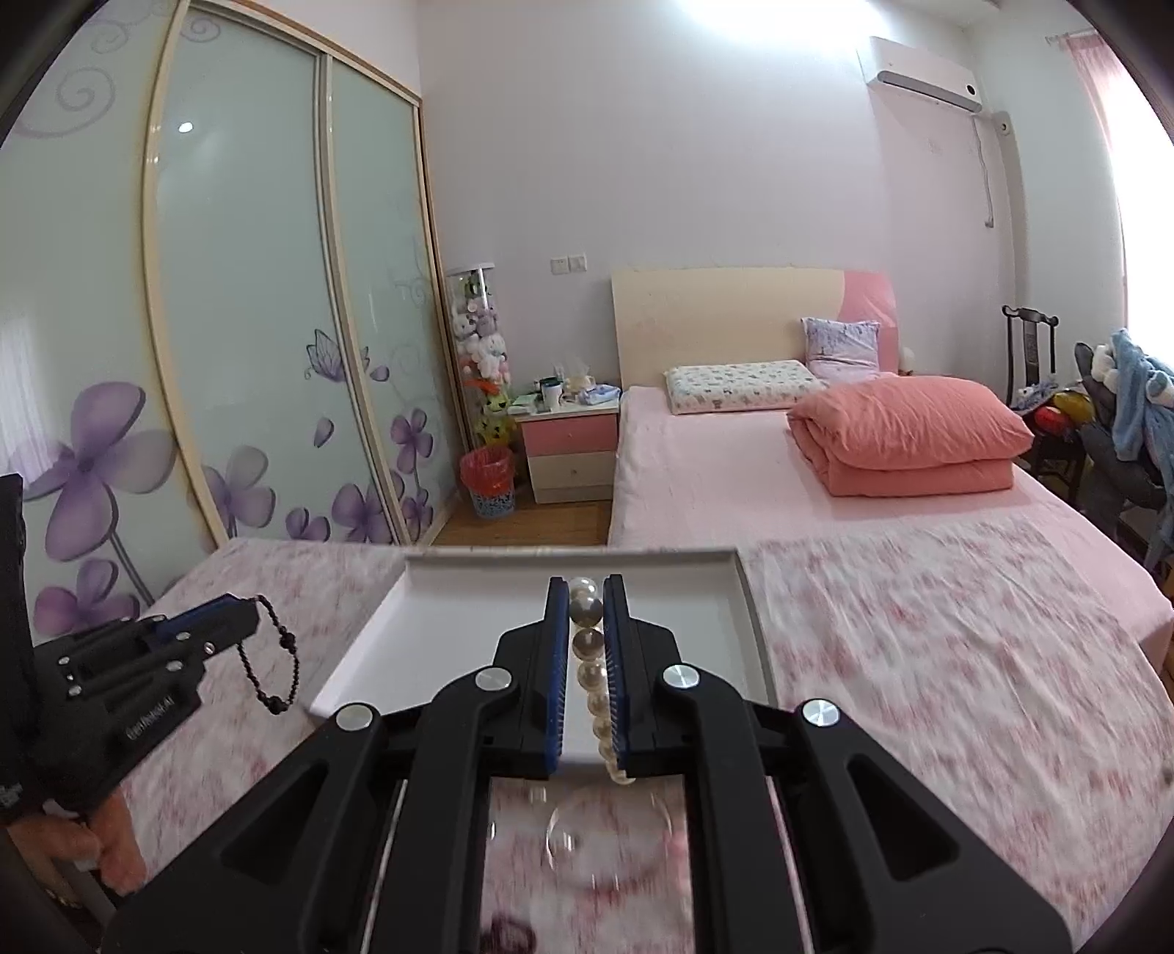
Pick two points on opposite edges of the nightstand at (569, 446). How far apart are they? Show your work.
True size ~ 45.8 cm
Endpoints: (566, 403), (573, 500)
Size in pixels = sqrt((573 - 566)**2 + (500 - 403)**2) = 97 px
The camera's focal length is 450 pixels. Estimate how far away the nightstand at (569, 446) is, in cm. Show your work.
Distance = focal length * true size / size in pixels = 450 * 45.8 / 97 = 212.5 cm
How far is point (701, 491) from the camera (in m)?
1.203
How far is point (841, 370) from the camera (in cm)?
179.5
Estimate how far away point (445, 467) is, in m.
2.183
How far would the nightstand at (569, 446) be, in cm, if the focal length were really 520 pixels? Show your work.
Distance = focal length * true size / size in pixels = 520 * 45.8 / 97 = 245.5 cm
